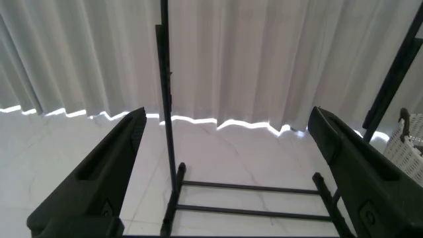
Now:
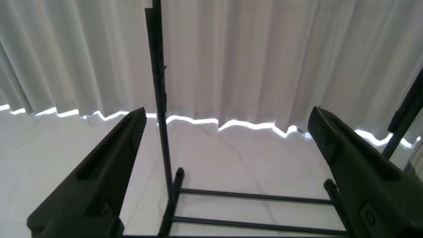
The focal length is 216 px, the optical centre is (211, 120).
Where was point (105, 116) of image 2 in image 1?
[111, 116]
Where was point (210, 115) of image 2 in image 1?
[209, 115]
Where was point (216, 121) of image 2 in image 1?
[215, 121]
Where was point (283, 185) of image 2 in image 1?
[275, 178]
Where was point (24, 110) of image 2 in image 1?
[34, 111]
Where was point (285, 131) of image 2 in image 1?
[279, 130]
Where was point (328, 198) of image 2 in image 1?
[316, 189]
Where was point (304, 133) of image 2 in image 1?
[297, 132]
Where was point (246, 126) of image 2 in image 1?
[242, 125]
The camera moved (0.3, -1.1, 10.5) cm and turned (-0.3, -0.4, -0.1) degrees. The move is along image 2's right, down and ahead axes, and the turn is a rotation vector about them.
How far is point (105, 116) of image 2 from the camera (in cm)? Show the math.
Match in image 1: (111, 116)
Lens distortion: small
Without the rotation = (111, 116) rotated by (0.3, 0.4, 0.1) degrees = (113, 115)
Parallax in x = 113 - 105 = 8 px, too small to triangulate
Depth ~ 140.6 cm
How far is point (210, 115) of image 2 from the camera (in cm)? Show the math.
Match in image 1: (209, 115)
Lens distortion: small
Without the rotation = (209, 115) rotated by (0.3, 0.4, 0.1) degrees = (211, 114)
Parallax in x = 211 - 210 = 1 px, too small to triangulate
Depth ~ 139.3 cm
